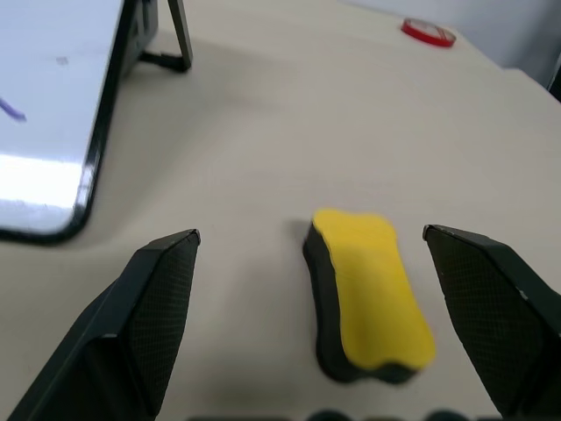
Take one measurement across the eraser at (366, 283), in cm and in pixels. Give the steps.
Actual size ~ 7.3 cm
Endpoints: (357, 214), (379, 379)
Size in the image = sqrt((379 - 357)**2 + (379 - 214)**2) = 166 px
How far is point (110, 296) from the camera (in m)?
0.065
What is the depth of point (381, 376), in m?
0.124
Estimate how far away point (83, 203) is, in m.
0.137
